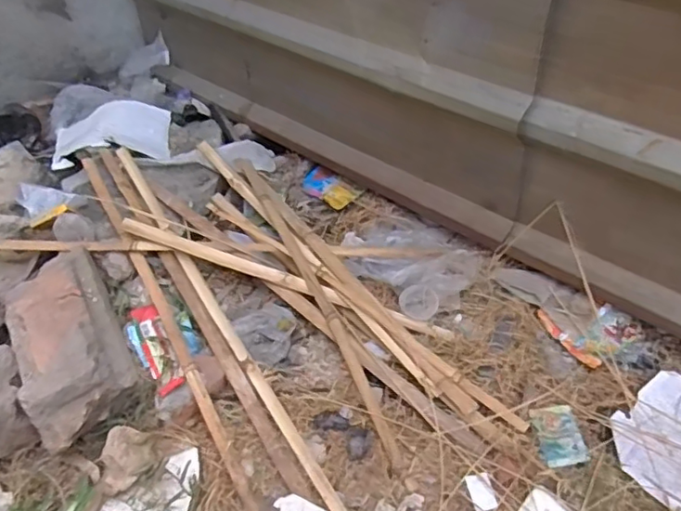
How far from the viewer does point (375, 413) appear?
3.107 ft

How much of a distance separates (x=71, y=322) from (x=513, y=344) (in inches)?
28.54

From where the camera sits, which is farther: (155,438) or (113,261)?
(113,261)

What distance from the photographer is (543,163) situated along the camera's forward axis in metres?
1.033

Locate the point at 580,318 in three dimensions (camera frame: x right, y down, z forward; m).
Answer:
(0.415, 0.108, 1.024)

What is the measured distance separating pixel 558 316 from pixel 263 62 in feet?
2.802

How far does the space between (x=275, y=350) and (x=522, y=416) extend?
0.428 metres

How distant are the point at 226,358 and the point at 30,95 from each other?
1008 millimetres

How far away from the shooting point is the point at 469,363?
1001 mm

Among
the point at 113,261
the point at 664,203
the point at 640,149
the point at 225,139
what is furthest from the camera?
the point at 225,139

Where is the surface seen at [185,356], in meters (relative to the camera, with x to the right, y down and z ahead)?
(-0.266, 0.172, 1.013)

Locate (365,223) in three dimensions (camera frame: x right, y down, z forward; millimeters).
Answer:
(52, -68, 1263)

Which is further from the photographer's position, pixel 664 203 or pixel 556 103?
pixel 664 203

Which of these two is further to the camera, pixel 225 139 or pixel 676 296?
pixel 225 139

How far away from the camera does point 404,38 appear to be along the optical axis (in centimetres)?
101.9

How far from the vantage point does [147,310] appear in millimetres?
1070

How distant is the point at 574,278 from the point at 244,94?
0.892 m

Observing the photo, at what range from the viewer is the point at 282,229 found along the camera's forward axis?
3.864ft

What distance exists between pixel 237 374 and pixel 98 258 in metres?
0.372

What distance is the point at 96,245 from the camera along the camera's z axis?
1.121 meters

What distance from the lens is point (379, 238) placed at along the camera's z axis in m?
1.211

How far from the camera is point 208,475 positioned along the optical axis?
914 millimetres

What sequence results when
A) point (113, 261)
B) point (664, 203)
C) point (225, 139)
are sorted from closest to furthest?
point (664, 203) → point (113, 261) → point (225, 139)
